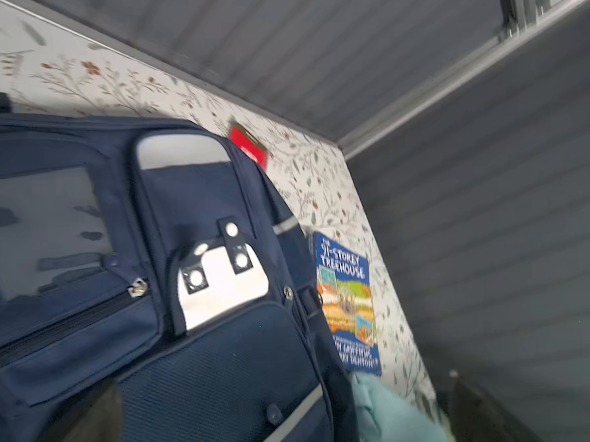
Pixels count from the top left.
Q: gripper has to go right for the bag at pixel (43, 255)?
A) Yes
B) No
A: B
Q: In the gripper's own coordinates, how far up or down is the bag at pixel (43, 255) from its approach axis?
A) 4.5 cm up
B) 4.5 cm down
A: B
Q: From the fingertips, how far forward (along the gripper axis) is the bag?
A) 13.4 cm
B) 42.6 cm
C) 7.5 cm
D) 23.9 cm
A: A
